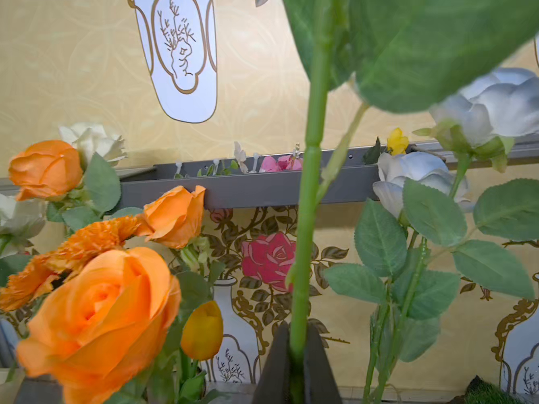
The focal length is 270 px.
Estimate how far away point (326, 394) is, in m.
0.06
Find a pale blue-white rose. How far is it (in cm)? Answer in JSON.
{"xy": [419, 166], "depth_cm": 21.4}
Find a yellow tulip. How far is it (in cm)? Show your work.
Pixel: (201, 336)
Endpoints: (184, 325), (223, 334)
Span in the image = sqrt((223 - 184)^2 + (334 - 325)^2) = 40 px
Physical span ≈ 3.3 cm
Distance from the camera = focal length * physical span / span in the image = 270 * 3.3 / 40 = 22.3 cm
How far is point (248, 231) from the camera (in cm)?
48.3
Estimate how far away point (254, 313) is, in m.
0.52
